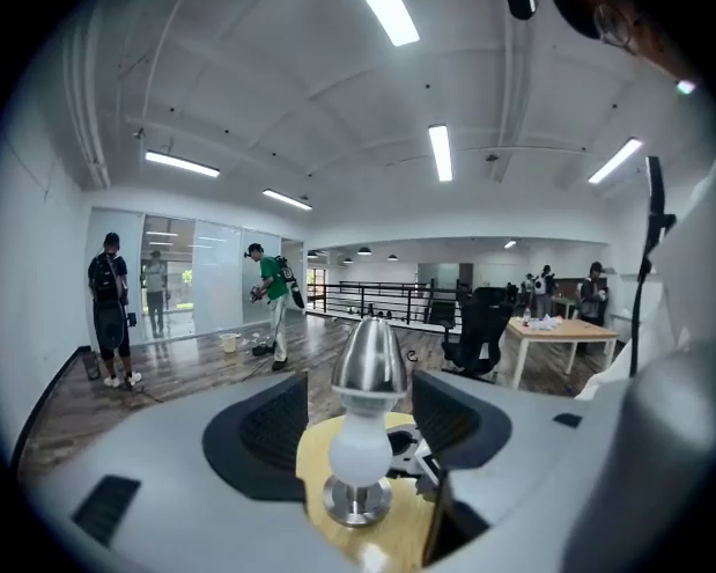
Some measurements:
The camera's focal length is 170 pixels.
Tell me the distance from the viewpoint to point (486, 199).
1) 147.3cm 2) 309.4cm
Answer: 2
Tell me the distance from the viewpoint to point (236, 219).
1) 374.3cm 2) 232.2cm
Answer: 1
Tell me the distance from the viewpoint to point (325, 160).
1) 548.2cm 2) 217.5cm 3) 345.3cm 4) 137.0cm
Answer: 3
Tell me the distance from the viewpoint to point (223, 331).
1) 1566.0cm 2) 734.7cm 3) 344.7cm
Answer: 3
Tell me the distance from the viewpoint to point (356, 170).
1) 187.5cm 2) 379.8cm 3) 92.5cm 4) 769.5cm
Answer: 2
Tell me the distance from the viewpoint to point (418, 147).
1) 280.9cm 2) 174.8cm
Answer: 1
